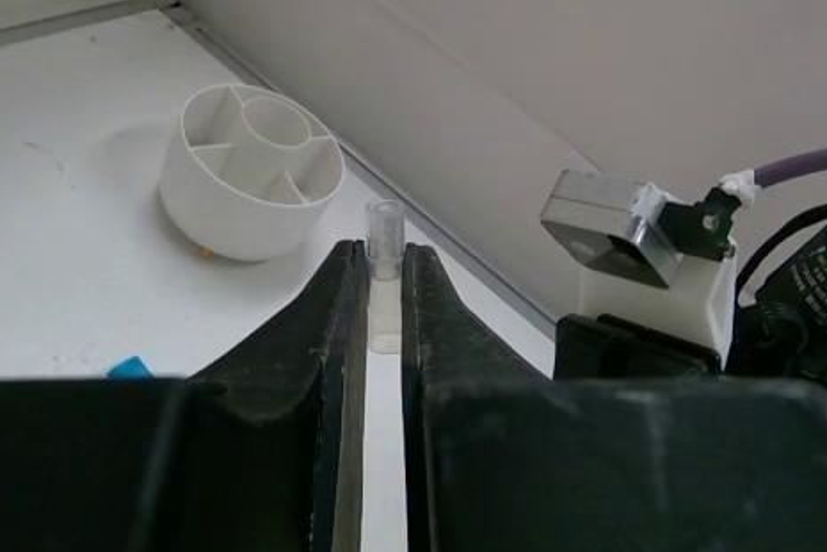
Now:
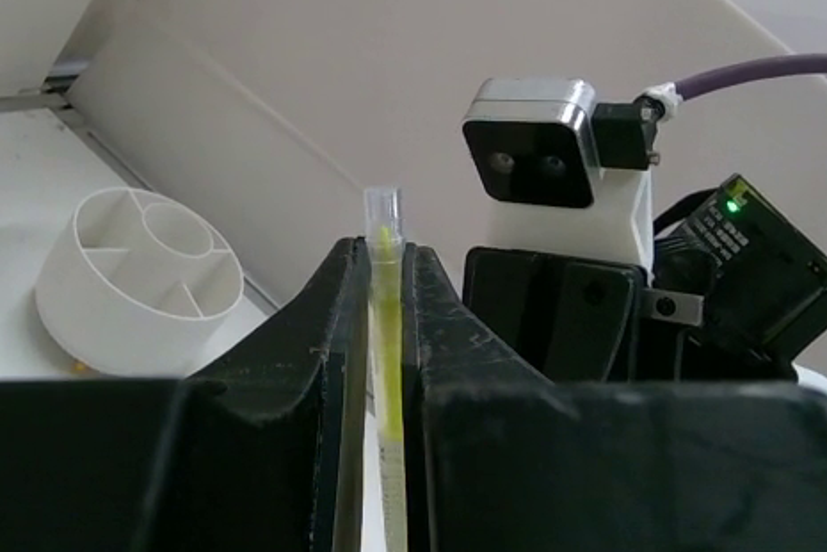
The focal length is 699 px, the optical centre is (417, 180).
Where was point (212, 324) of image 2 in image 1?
[316, 210]
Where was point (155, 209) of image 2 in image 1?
[254, 103]
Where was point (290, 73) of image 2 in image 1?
out of view
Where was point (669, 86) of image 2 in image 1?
moved
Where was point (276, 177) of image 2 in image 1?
[377, 57]
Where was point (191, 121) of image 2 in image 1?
[291, 8]
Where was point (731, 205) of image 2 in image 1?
moved
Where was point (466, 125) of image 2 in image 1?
moved
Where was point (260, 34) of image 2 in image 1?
out of view
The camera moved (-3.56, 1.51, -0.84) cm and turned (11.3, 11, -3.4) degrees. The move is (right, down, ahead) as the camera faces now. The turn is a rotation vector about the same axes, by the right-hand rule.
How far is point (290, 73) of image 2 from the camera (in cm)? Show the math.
Same point in image 1: out of view, so can't triangulate
Depth by eye: about 80.1 cm
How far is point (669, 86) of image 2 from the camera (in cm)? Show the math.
Same point in image 1: it moved, so can't triangulate
Depth by eye: about 23.3 cm
